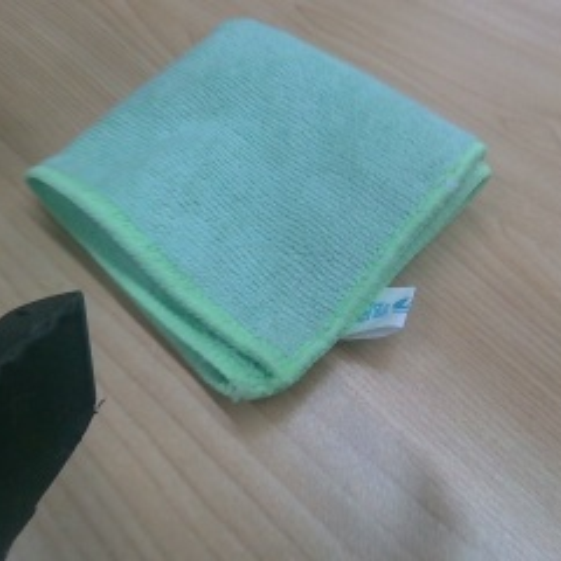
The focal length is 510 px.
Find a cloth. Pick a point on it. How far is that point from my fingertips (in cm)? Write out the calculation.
Where the fingertips would meet: pixel (326, 309), depth: about 11.2 cm
Cloth: pixel (260, 211), depth: about 16.9 cm
Ahead = object depth - fingertip depth = 16.9 - 11.2 = 5.7 cm
Right of the fingertips: about -1.7 cm
Down from the fingertips: about -2.9 cm
Distance = sqrt(ahead^2 + right^2 + down^2) = sqrt(5.7^2 + (-1.7)^2 + (-2.9)^2) = 6.6 cm
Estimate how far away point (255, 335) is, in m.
0.15
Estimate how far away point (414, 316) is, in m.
0.17
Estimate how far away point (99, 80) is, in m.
0.24
